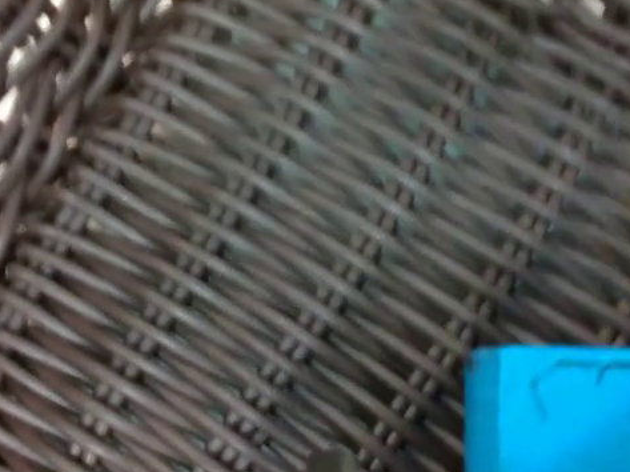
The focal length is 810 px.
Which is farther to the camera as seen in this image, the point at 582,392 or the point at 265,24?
the point at 265,24

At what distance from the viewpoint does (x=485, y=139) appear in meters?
0.149

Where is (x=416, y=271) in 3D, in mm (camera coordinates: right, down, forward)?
(18, 6, 147)

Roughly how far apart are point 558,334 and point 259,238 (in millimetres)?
57

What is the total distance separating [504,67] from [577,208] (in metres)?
0.029

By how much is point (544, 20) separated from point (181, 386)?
93 mm

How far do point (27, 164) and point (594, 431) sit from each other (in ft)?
0.349

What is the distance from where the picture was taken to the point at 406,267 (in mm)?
147

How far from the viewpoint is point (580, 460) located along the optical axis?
0.109m

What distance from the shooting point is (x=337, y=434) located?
14.4 centimetres

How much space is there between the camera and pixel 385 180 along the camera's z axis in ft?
0.493

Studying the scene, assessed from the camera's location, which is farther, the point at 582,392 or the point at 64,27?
the point at 64,27

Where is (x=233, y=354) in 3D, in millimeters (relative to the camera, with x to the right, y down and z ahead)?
(-15, 22, 149)

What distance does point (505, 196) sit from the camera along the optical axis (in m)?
0.146

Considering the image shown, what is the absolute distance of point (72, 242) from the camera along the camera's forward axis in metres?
0.152

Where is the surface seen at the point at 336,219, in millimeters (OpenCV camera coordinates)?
(4, -3, 150)

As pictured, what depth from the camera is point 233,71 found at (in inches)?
6.11

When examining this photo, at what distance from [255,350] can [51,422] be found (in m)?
0.039

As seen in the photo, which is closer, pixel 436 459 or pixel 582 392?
pixel 582 392

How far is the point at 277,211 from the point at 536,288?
49mm

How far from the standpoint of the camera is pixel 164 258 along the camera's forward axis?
152 mm
